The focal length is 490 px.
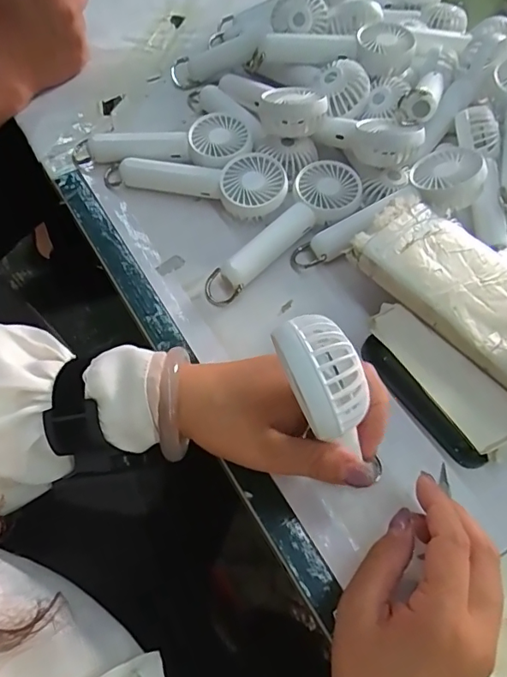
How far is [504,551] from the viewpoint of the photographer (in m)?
0.307

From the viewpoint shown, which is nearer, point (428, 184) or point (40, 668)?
point (40, 668)

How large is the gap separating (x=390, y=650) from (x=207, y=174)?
1.194ft

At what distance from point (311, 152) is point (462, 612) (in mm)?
372

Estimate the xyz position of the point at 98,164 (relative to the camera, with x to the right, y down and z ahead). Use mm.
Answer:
(-144, -163, 455)

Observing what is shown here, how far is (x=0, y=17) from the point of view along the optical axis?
0.463 m

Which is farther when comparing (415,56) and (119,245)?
(415,56)

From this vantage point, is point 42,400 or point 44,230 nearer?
point 42,400

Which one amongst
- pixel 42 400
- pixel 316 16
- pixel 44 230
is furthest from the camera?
pixel 44 230

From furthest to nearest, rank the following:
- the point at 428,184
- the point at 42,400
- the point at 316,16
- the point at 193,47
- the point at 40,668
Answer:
the point at 193,47, the point at 316,16, the point at 428,184, the point at 42,400, the point at 40,668

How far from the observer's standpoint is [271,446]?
0.268 meters

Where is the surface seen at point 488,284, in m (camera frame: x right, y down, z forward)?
(0.166, -0.038, 0.344)

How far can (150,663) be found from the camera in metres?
0.273

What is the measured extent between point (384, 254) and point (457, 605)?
0.222 meters

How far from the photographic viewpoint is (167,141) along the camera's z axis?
1.450 ft

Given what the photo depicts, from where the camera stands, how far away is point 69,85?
20.13 inches

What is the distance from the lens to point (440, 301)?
1.104 feet

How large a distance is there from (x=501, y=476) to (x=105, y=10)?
637 millimetres

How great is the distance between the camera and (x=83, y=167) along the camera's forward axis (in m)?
0.455

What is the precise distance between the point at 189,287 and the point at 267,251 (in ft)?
0.230

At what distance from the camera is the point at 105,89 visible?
0.507 metres

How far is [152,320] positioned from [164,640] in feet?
1.036

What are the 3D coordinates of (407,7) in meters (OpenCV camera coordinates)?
(0.180, -0.387, 0.570)
